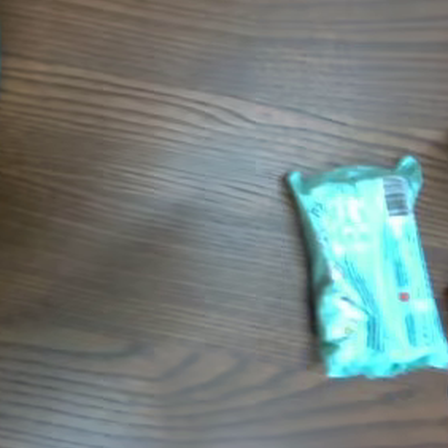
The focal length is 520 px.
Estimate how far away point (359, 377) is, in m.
0.327
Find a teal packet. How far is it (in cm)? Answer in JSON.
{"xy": [378, 315], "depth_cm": 29.9}
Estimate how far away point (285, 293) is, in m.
0.327
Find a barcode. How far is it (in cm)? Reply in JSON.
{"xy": [396, 196], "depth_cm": 30.5}
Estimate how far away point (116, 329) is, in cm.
32.5
